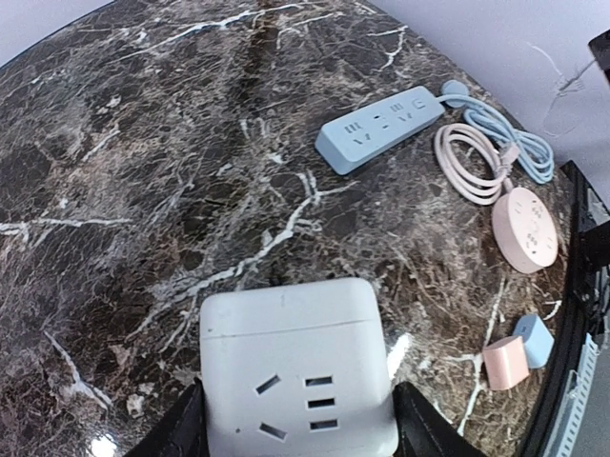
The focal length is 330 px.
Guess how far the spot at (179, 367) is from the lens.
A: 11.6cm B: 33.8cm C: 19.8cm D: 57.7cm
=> C
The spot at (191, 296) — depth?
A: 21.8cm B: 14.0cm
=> A
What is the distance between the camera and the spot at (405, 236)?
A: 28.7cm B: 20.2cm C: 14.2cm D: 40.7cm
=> A
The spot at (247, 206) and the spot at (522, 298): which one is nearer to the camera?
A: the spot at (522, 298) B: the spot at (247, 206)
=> B
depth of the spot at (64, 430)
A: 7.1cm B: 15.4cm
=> B
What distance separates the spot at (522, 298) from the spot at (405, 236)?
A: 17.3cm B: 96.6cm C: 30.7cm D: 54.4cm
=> A
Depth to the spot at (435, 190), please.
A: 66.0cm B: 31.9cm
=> B
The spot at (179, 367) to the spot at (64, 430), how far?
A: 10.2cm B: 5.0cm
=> A
